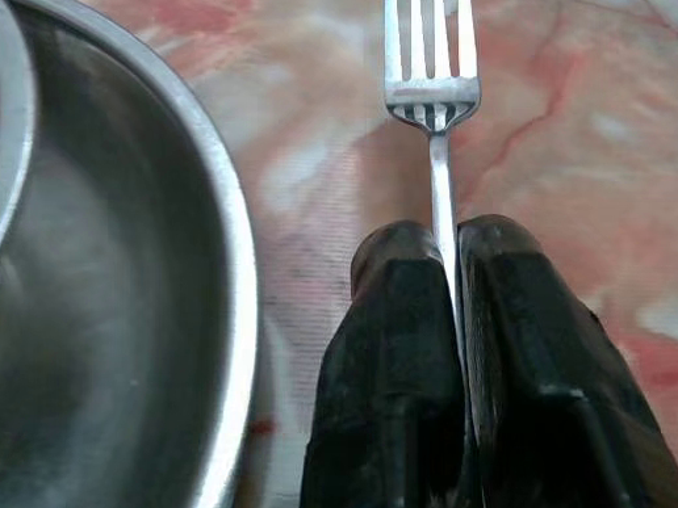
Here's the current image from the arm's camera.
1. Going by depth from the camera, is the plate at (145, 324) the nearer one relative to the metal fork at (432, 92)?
yep
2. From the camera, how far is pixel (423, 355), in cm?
6.0 centimeters
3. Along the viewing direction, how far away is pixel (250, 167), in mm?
137 millimeters
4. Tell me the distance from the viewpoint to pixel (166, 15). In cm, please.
16.9 centimeters
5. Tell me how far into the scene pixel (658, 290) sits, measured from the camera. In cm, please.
13.1 centimeters
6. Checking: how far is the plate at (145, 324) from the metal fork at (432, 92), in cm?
9.0 centimeters
